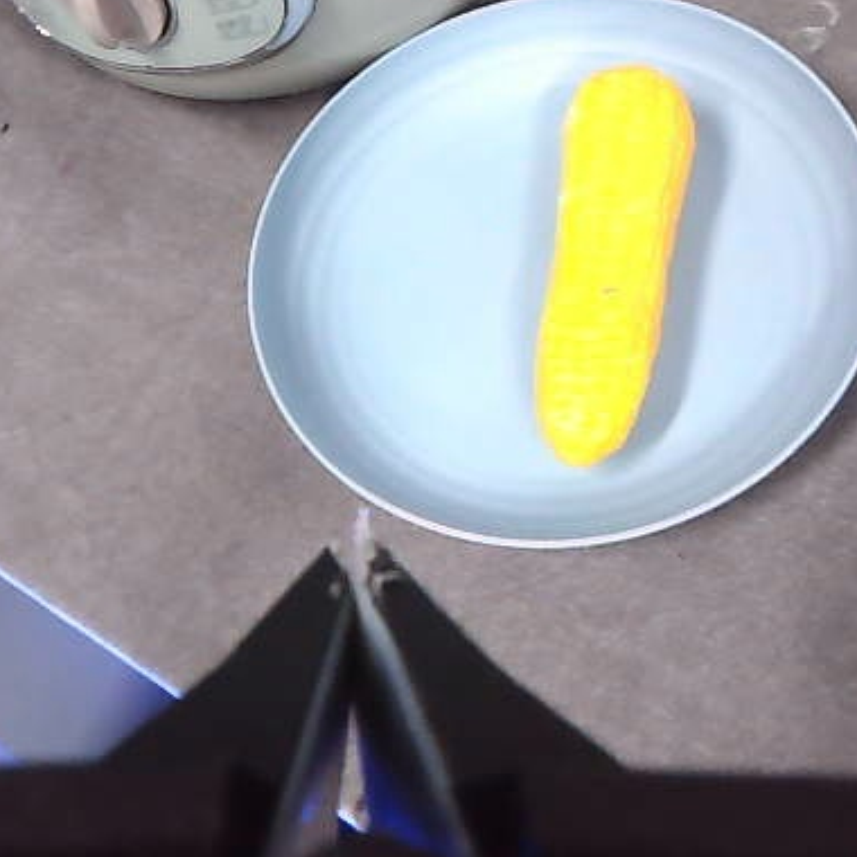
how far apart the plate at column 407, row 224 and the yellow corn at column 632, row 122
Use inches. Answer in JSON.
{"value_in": 3.4}
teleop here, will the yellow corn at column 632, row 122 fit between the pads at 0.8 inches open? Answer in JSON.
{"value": false}
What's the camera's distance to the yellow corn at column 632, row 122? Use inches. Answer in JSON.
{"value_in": 12.4}
